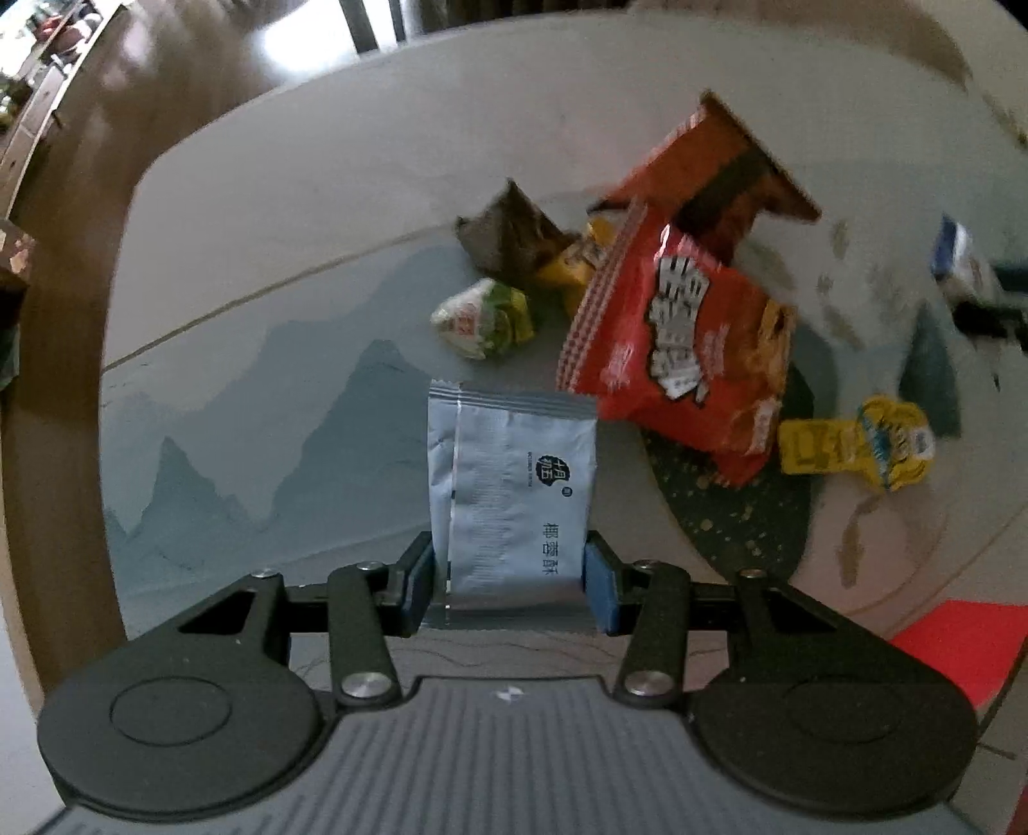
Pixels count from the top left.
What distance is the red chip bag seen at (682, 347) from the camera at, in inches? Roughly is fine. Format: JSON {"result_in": 7}
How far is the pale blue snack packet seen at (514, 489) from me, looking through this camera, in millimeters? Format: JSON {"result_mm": 143}
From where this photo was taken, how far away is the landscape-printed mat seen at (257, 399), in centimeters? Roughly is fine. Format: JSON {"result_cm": 21}
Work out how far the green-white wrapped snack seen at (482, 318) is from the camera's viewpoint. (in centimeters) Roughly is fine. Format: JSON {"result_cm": 21}
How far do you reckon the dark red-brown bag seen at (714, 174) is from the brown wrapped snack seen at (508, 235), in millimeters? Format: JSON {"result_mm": 102}
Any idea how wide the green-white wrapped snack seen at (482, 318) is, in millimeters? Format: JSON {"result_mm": 41}
